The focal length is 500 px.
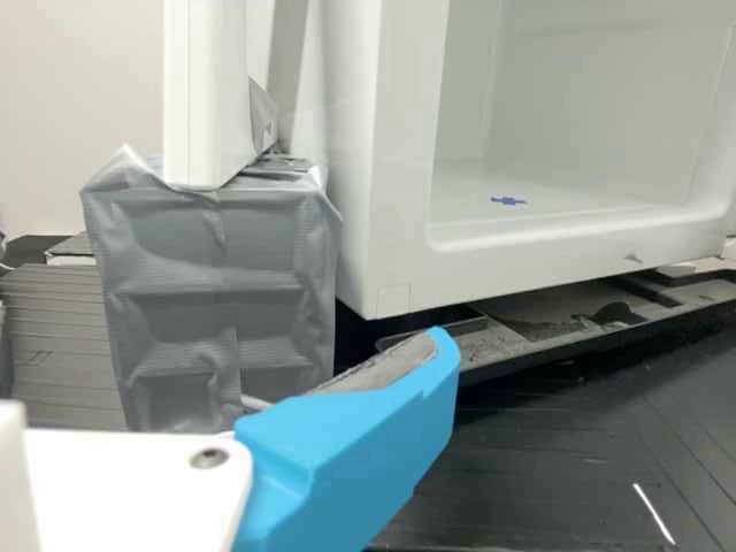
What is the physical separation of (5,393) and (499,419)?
241 millimetres

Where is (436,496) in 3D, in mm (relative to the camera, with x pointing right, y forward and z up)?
(24, 194, -85)

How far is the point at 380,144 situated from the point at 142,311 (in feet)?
0.38

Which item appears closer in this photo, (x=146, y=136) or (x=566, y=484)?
(x=566, y=484)

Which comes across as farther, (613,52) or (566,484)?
(613,52)

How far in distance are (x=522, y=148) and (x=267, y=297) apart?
1.347 ft

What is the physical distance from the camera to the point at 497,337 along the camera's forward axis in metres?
0.27

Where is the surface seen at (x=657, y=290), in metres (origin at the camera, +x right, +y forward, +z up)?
(0.197, 0.351, -0.010)

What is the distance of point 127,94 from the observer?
22.79 inches

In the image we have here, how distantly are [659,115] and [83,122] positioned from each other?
59.7 cm

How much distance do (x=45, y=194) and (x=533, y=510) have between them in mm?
655

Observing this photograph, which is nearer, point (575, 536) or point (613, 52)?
point (575, 536)

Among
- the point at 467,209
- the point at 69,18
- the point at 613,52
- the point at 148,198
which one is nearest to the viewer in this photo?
the point at 148,198

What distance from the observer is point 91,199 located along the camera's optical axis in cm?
17.5

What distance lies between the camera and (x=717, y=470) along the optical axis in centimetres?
21.3

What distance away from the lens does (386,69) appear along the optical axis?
0.20 meters

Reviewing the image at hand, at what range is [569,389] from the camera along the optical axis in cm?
26.7

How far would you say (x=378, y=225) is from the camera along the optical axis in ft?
0.75

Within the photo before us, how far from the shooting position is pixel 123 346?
0.646ft

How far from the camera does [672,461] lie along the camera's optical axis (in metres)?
0.22

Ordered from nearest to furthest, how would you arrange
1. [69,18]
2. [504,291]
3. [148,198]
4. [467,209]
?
[148,198] < [504,291] < [467,209] < [69,18]

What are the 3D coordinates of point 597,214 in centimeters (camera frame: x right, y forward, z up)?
(15.3, 34.4, 4.2)
